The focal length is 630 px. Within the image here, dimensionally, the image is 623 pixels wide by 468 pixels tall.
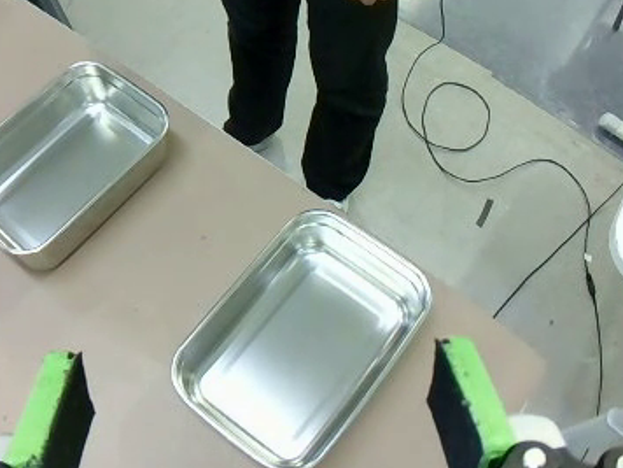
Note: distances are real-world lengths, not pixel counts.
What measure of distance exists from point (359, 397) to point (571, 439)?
2.506 feet

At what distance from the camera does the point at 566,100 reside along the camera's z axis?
179.4 centimetres

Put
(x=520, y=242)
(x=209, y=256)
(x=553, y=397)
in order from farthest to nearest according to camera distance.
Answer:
(x=520, y=242) > (x=553, y=397) > (x=209, y=256)

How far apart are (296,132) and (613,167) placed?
0.93 metres

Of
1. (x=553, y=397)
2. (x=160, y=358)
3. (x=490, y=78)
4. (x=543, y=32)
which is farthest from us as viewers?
(x=543, y=32)

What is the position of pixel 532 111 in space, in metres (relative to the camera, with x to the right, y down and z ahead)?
(0.657, -0.346, 1.761)

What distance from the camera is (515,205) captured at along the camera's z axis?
1.61 meters

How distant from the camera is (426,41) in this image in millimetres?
1845

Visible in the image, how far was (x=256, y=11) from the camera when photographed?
114.0cm

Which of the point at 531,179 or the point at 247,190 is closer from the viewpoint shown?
the point at 247,190

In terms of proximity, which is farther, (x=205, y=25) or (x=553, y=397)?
(x=205, y=25)

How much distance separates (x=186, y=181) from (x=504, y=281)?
113.3cm

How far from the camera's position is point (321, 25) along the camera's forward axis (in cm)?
100.6

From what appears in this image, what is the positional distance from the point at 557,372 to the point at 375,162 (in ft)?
2.31

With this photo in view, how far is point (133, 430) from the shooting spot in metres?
0.46

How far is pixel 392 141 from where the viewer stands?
5.492 feet

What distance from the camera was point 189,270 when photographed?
52.6cm

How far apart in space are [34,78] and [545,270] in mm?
1310

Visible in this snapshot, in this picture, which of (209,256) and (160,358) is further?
(209,256)

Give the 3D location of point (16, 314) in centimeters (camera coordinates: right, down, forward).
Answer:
(-24.7, 7.2, 49.2)

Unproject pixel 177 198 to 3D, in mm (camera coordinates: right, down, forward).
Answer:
(-119, -31, 555)

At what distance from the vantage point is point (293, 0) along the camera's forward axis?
45.00 inches

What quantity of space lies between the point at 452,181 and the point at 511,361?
3.811ft
